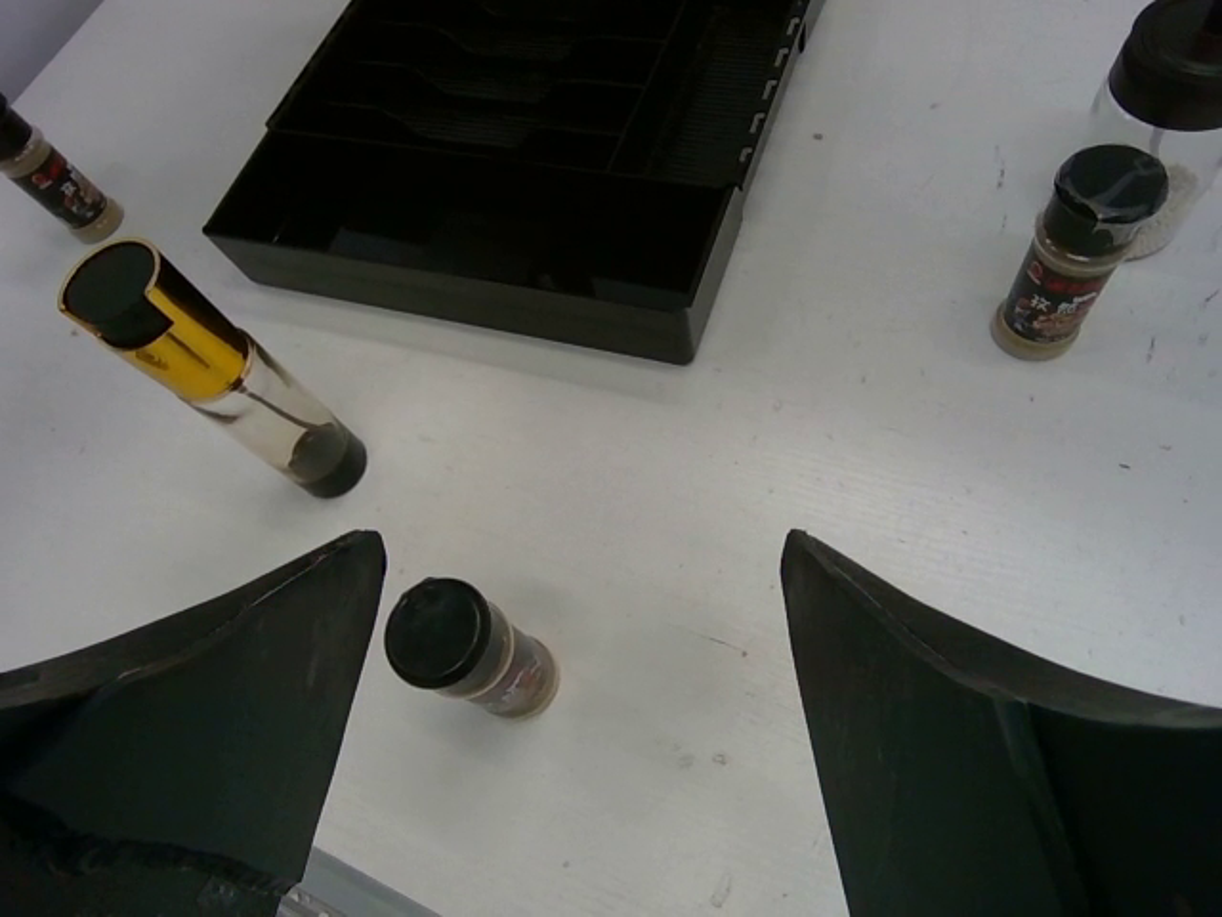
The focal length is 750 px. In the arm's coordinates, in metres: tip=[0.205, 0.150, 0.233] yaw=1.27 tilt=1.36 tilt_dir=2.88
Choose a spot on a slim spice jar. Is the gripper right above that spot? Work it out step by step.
Slim spice jar: pixel (1110, 190)
Going straight down, the gripper lands at: (694, 721)
Error right in the image ≈ 0.185 m
Error up in the image ≈ 0.180 m
Image right, in the arm's axes = (cos(yaw), sin(yaw)) = (cos(1.27), sin(1.27)) = (0.296, 0.955)
Image up, in the arm's axes = (-sin(yaw), cos(yaw)) = (-0.955, 0.296)
Move = error right × image right + error up × image up = 0.185 × (0.296, 0.955) + 0.180 × (-0.955, 0.296) = (-0.117, 0.230) m
Goal = tip + move = (0.205, 0.150) + (-0.117, 0.230) = (0.088, 0.380) m
Length of the move = √((-0.117)² + 0.230²) = 0.258 m
Lined up (within 0.02 m)? 0.258 ≥ 0.02, so no
